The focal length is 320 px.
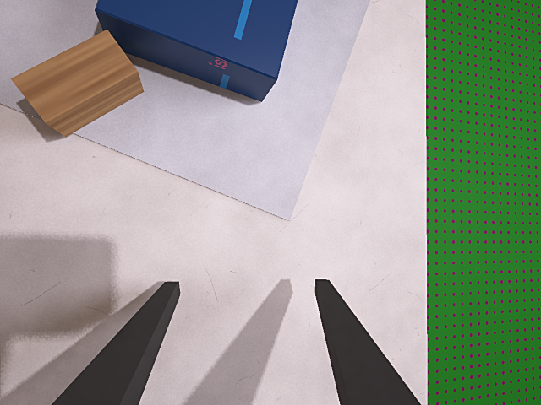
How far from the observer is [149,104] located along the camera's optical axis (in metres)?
0.176

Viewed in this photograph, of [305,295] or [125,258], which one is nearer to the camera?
[125,258]

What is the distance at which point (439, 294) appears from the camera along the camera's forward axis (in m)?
1.228

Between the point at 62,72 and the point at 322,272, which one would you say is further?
the point at 322,272

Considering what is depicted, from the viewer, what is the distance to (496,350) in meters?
1.289

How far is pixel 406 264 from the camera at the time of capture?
0.217 m

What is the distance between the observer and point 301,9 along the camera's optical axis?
8.00 inches

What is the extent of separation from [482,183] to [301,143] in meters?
1.395

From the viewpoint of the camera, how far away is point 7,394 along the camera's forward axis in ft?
0.506

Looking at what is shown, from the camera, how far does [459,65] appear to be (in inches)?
51.28

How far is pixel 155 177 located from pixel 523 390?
1774mm

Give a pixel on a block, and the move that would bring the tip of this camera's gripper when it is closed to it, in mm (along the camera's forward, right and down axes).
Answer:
(80, 83), offset (-21, -74, -97)

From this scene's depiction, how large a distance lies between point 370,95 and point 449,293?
1.272 meters

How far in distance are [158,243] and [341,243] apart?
0.111 metres

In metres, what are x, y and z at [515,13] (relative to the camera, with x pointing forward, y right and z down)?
(1.398, 1.069, -0.829)

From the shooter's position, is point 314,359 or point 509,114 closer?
point 314,359

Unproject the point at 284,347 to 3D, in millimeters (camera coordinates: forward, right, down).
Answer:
(192, 8, 87)

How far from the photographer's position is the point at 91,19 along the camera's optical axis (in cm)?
17.0
